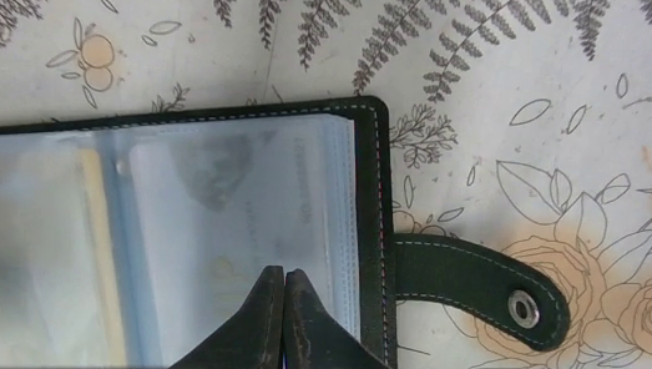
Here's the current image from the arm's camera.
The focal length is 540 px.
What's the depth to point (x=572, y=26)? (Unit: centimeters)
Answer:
about 15.9 cm
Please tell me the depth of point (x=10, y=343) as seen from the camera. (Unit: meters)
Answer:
about 0.163 m
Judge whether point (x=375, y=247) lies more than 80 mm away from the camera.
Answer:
yes
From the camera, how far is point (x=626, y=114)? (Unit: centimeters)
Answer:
about 16.2 cm
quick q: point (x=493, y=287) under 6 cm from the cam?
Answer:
no
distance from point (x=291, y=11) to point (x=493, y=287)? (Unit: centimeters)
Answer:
about 9.6 cm
